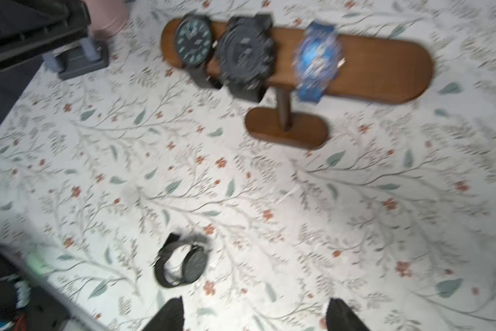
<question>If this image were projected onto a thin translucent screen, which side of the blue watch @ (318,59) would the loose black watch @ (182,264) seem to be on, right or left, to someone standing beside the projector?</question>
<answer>left</answer>
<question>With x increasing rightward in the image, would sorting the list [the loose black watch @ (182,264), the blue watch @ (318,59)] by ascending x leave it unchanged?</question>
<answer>yes</answer>
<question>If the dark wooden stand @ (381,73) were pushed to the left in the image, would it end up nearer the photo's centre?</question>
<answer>yes</answer>
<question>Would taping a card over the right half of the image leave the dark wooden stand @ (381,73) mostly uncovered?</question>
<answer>no</answer>
